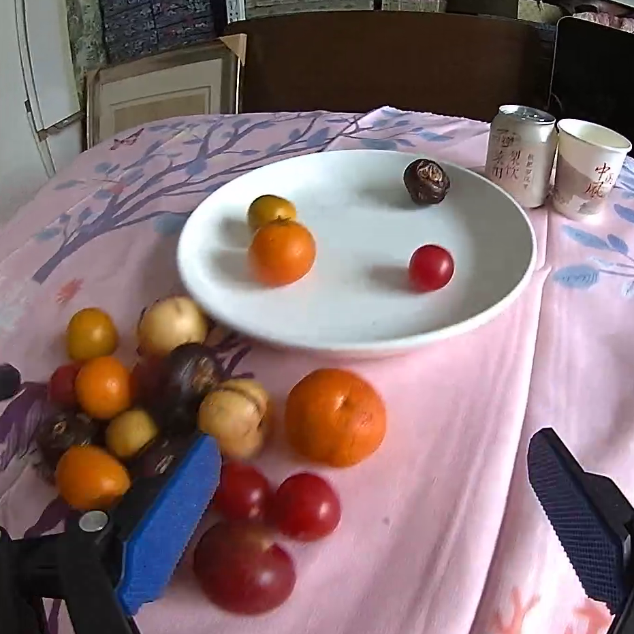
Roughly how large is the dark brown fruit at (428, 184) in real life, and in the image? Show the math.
Actual size ≈ 4.3 cm
Opposite edges: (414, 159), (438, 203)
Apparent size = √((438 - 414)² + (203 - 159)²) = 50 px
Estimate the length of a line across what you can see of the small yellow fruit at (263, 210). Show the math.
Actual size ≈ 3.5 cm
Opposite edges: (247, 215), (292, 203)
Apparent size = √((292 - 247)² + (215 - 203)²) = 47 px
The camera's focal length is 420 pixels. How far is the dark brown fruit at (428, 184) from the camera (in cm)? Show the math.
Depth = focal length · actual size / apparent size = 420 · 4.3 / 50 = 36.1 cm
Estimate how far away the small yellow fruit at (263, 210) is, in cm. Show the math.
Depth = focal length · actual size / apparent size = 420 · 3.5 / 47 = 31.3 cm
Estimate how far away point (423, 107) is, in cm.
103.1
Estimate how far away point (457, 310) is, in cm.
25.9
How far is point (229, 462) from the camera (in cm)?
17.7
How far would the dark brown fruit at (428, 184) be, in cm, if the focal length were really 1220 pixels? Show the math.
Depth = focal length · actual size / apparent size = 1220 · 4.3 / 50 = 104.9 cm
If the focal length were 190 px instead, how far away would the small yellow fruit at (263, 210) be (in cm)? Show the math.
Depth = focal length · actual size / apparent size = 190 · 3.5 / 47 = 14.1 cm
